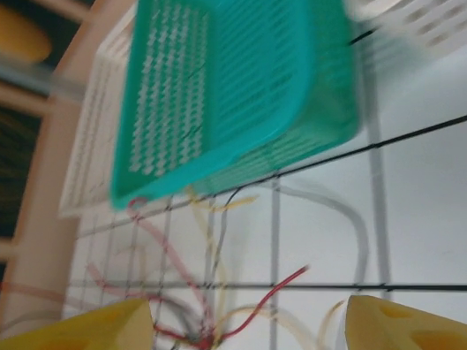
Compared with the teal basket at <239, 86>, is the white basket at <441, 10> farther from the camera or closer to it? closer
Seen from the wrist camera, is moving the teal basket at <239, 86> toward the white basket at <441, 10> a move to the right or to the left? right
